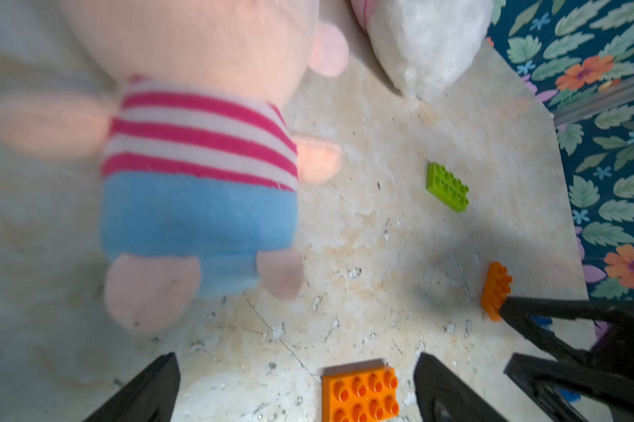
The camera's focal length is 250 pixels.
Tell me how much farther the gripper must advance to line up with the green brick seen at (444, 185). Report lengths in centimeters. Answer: 20.3 cm
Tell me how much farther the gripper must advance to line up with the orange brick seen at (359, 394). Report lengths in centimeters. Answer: 4.3 cm
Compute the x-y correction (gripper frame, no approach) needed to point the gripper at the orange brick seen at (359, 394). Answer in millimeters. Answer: right by 41 mm / down by 89 mm
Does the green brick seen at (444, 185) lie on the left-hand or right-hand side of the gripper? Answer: right
